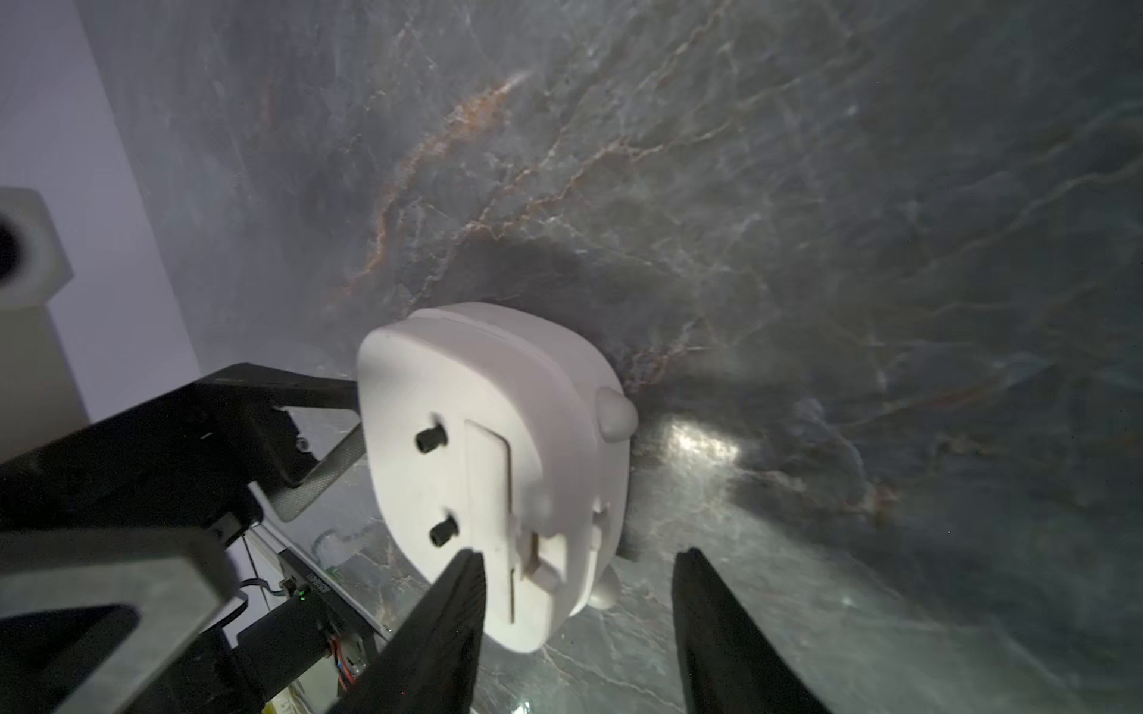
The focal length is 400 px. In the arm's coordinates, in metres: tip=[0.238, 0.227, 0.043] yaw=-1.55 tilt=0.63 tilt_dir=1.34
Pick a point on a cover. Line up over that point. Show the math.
Cover: pixel (488, 488)
Where the gripper would land: (604, 541)
Gap right in the picture ≈ -0.027 m
Gap up in the picture ≈ 0.012 m
Picture right, in the arm's axes = (cos(yaw), sin(yaw)) = (cos(-1.55), sin(-1.55)) = (0.021, -1.000)
Picture up, in the arm's axes = (-sin(yaw), cos(yaw)) = (1.000, 0.021)
Move = gap right × picture right + gap up × picture up = -0.027 × (0.021, -1.000) + 0.012 × (1.000, 0.021) = (0.011, 0.027) m
New position = tip + move = (0.238, 0.227) + (0.011, 0.027) = (0.249, 0.254) m
Distance to move = √(0.011² + 0.027²) = 0.029 m
Lined up already (within 0.02 m)? 0.029 ≥ 0.02, so no
